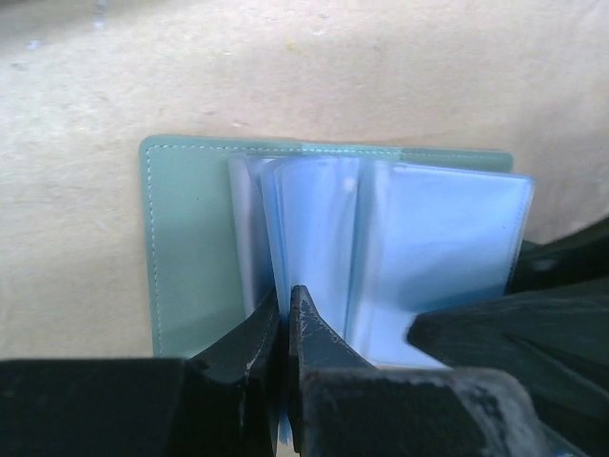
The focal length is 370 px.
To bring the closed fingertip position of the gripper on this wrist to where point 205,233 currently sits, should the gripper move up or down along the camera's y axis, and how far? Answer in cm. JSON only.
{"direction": "up", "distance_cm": 2.4}

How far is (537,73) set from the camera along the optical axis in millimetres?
173

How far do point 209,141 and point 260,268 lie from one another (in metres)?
0.052

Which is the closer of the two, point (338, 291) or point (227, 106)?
point (227, 106)

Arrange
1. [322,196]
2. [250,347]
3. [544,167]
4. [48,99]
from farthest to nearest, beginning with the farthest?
[544,167], [322,196], [48,99], [250,347]

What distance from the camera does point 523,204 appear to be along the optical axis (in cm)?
16.0

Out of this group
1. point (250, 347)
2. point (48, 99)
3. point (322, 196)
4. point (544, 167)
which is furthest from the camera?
point (544, 167)

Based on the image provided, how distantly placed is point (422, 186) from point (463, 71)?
5.4cm

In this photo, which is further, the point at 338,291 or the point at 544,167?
the point at 544,167

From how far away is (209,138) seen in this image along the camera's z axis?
0.441 ft

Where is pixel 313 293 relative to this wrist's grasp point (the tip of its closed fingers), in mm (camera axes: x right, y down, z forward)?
(10, 1, 6)

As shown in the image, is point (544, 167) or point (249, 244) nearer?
point (249, 244)

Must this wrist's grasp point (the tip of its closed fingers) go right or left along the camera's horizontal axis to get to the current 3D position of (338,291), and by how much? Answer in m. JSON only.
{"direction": "right", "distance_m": 0.021}

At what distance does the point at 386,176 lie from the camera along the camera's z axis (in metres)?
0.155

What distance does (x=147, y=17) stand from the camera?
0.387 ft

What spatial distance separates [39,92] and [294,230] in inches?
3.73

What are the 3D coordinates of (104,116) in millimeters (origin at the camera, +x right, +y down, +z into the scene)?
(-68, -38, 122)

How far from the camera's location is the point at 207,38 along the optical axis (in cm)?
12.5

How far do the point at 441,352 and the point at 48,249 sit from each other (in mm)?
148

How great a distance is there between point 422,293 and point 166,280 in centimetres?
10.8

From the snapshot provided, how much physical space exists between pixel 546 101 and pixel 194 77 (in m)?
0.165

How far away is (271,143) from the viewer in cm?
14.2

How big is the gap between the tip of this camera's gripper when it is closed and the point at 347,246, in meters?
0.033

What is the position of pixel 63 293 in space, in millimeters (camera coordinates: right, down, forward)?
(-89, 22, 133)

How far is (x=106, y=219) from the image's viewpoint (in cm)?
13.0

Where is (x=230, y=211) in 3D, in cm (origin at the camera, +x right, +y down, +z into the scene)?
(-3.0, -0.8, 14.3)

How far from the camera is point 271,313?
0.356ft
